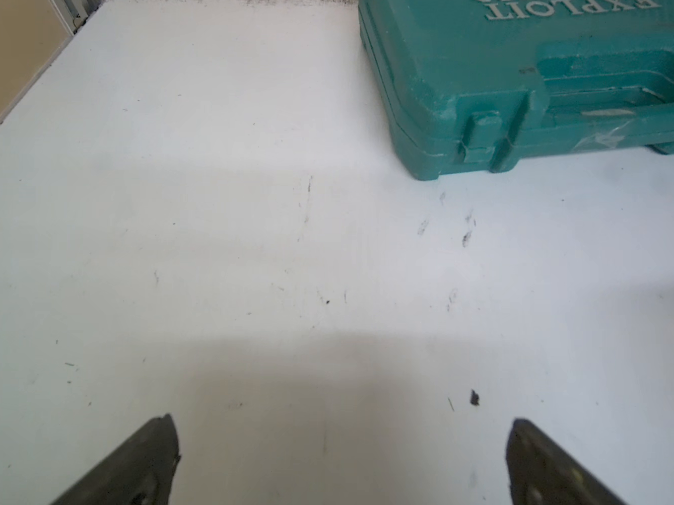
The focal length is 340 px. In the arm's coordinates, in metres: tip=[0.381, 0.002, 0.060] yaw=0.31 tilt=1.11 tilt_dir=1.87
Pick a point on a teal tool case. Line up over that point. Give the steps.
Teal tool case: pixel (564, 59)
Going straight down, the gripper lands at: (337, 458)
Error right in the image ~ 0.129 m
Error up in the image ~ 0.180 m
Image right, in the arm's axes = (cos(yaw), sin(yaw)) = (cos(0.31), sin(0.31)) = (0.952, 0.305)
Image up, in the arm's axes = (-sin(yaw), cos(yaw)) = (-0.305, 0.952)
Move = error right * image right + error up * image up = 0.129 * (0.952, 0.305) + 0.180 * (-0.305, 0.952) = (0.068, 0.211) m
New position = tip + move = (0.381, 0.002) + (0.068, 0.211) = (0.449, 0.213) m
Length of the move = sqrt(0.068**2 + 0.211**2) = 0.222 m
Lined up before moving (within 0.02 m)? 0.222 >= 0.02, so no
